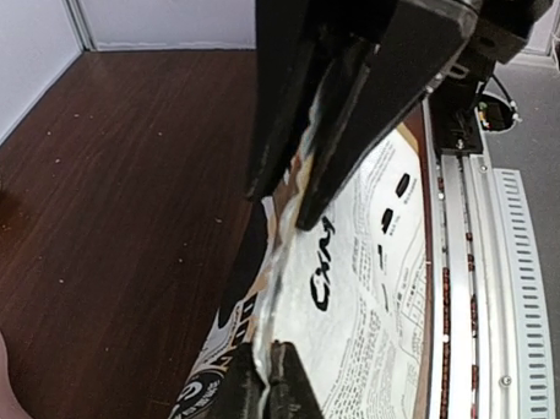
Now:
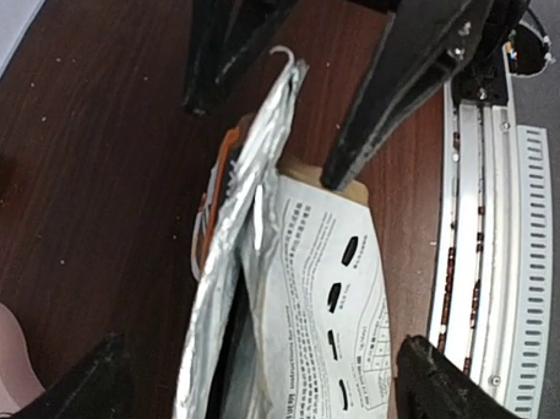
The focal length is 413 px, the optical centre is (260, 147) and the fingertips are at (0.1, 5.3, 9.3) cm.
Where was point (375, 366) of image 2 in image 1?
[412, 317]
